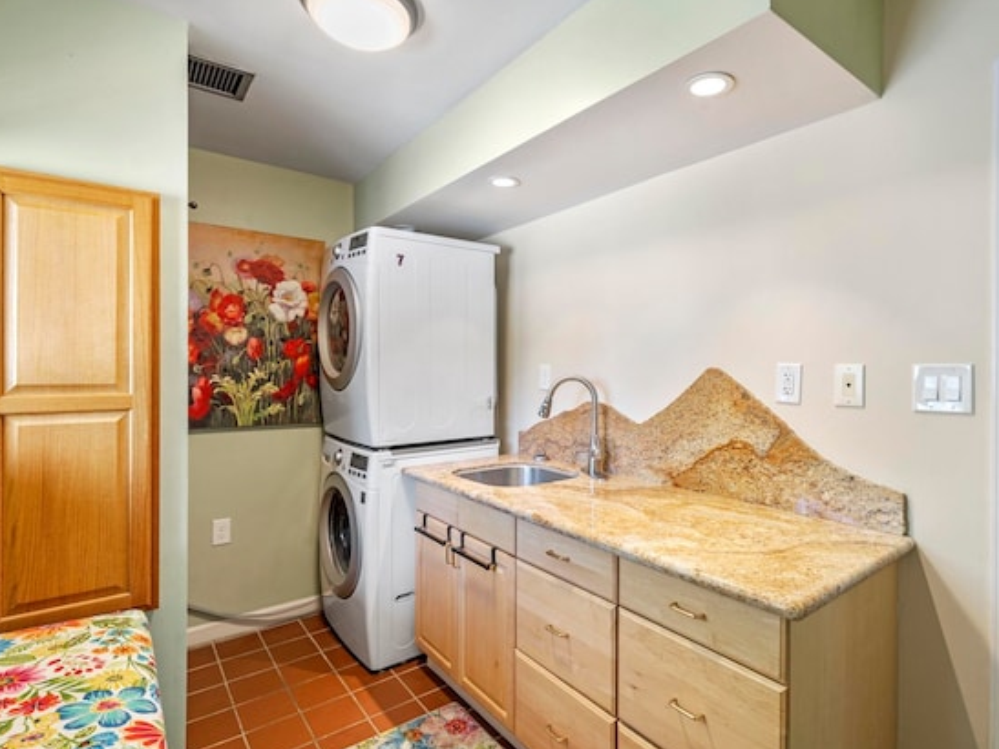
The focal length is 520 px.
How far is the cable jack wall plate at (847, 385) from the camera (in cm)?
144.9
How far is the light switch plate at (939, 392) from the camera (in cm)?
128.4
